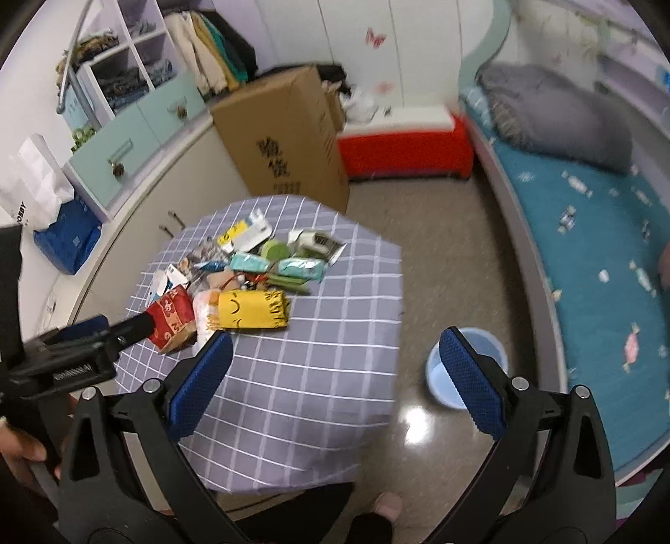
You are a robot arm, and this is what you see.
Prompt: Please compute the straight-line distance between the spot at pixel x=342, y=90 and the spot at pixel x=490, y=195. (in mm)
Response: 1074 millimetres

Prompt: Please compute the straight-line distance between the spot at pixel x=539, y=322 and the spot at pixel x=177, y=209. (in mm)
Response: 1304 millimetres

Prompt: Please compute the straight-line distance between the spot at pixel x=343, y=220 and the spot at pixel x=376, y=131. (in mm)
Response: 1099 millimetres

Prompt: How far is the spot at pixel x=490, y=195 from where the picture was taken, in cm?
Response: 132.0 centimetres

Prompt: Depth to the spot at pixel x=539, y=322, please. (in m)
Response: 0.570 metres

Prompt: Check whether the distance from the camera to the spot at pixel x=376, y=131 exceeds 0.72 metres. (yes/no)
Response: Yes

